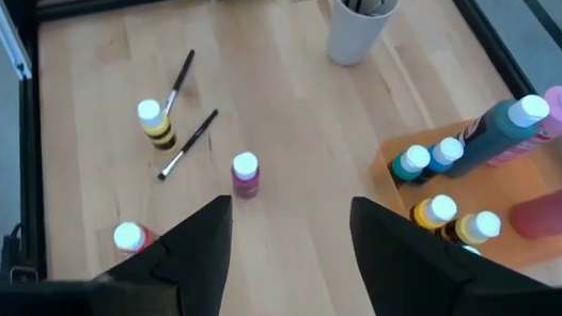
Would you say the point at (534, 209) lies more than 28 cm from where the camera is? Write 1 for yes and 0 for no.
1
Judging from the image, how far is the point at (368, 310) from the point at (508, 122)? (in cm) Tell me briefly.
26.7 cm
Of the point at (508, 122) and the point at (8, 127), which lies nearer to the camera? Tell me briefly.
Should be the point at (508, 122).
Which of the two, the point at (296, 78) or the point at (80, 219), is further from the camera? Tell me briefly.
The point at (296, 78), by depth.
does the point at (368, 310) sit further than 100 cm away from the lens
Write 1 for yes and 0 for no.
0
Tell me how far into the scene the point at (215, 116) sits, measured from the camera. (in cm) Tell me briefly.
It's roughly 51.2 cm from the lens.
What is the true 3D distance from the point at (534, 209) to the point at (8, 127)? (in cm) Tell me briefly.
That's roughly 169.3 cm.
